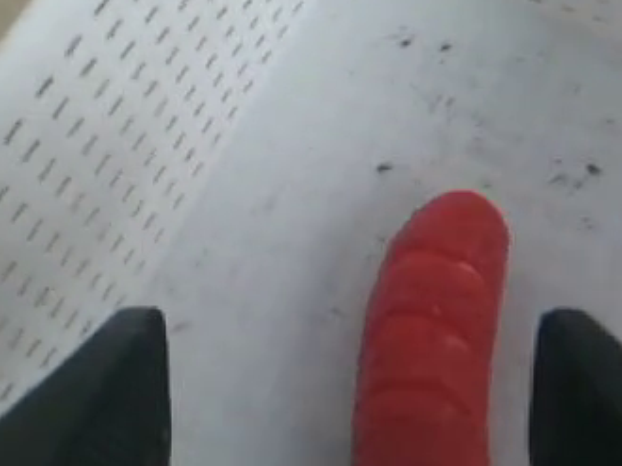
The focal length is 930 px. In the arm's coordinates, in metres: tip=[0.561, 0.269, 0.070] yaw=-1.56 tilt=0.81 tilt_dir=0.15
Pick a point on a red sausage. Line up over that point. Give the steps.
Red sausage: at (430, 363)
Where the gripper would land: (393, 440)
Error right in the picture ≈ 0.007 m
Error up in the picture ≈ 0.015 m
Picture right, in the arm's axes = (cos(yaw), sin(yaw)) = (cos(-1.56), sin(-1.56)) = (0.011, -1.000)
Picture up, in the arm's axes = (-sin(yaw), cos(yaw)) = (1.000, 0.011)
Move = error right · picture right + error up · picture up = 0.007 · (0.011, -1.000) + 0.015 · (1.000, 0.011) = (0.015, -0.007) m
Target = tip + move = (0.561, 0.269) + (0.015, -0.007) = (0.576, 0.262) m
Distance to move = √(0.015² + (-0.007)²) = 0.017 m
Lined up before the move (within 0.02 m)? 0.017 < 0.02, so yes
